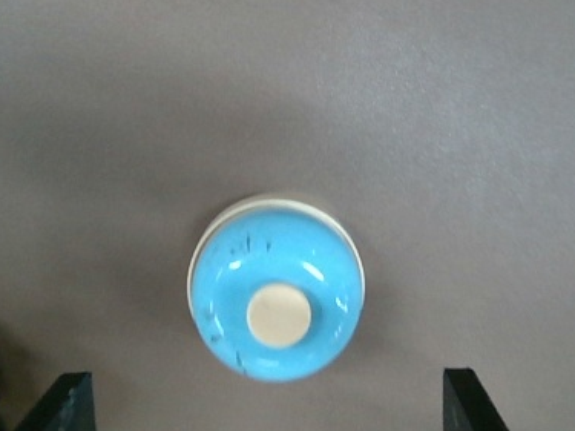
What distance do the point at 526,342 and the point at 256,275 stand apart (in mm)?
114

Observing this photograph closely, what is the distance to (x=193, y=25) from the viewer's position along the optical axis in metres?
0.21

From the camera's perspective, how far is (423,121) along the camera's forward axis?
0.22 m

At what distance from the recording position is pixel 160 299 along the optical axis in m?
0.23

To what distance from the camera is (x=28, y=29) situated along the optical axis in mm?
213

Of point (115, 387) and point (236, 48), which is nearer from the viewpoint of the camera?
point (236, 48)

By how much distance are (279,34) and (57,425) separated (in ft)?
0.47

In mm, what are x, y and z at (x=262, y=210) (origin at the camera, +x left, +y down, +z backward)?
(8, -2, -208)

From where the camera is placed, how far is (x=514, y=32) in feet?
0.69

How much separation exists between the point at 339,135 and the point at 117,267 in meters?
0.10

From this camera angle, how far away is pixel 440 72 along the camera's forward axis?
0.701 ft

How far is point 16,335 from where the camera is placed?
0.23 m

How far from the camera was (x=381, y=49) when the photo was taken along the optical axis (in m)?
0.21

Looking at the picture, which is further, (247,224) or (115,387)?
(115,387)

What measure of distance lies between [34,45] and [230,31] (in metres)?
0.07

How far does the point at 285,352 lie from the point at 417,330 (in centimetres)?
6.3

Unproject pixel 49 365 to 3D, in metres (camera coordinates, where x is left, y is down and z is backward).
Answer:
(0.091, 0.057, -0.234)

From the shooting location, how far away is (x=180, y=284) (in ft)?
0.75

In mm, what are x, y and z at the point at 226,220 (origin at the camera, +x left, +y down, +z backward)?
(22, 1, -213)

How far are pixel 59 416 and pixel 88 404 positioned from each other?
0.02 m
